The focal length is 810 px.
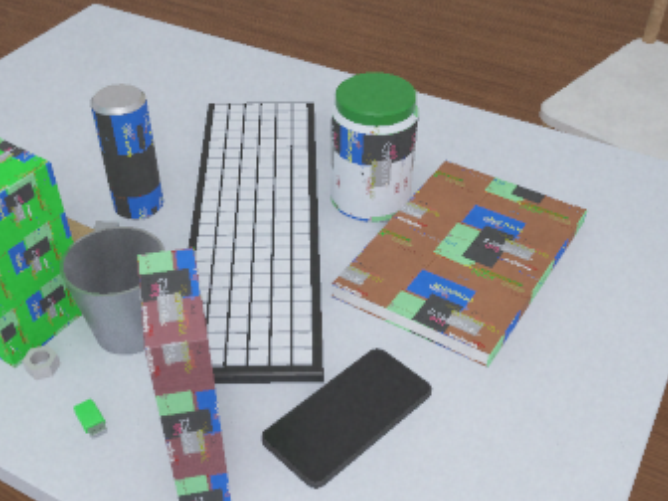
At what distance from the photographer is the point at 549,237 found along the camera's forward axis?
0.811m

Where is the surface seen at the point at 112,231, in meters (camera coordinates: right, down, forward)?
(-0.194, -0.016, 0.706)

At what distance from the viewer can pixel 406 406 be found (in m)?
0.660

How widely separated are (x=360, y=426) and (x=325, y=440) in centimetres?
3.2

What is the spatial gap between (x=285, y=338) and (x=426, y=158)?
13.16 inches

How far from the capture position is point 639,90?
1661 mm

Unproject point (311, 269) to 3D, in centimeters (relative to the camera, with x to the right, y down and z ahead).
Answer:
(-2.2, 1.8, 77.6)

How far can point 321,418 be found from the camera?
2.132 feet

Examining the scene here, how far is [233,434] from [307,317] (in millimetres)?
131

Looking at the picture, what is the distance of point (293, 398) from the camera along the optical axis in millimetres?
675

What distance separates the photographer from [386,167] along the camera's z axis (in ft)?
2.629

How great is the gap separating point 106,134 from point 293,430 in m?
0.344

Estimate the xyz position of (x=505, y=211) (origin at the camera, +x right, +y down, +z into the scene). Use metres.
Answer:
(0.176, -0.039, 0.841)

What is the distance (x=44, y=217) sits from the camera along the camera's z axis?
660mm

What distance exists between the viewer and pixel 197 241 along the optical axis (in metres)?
0.800

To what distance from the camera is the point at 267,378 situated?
681 millimetres
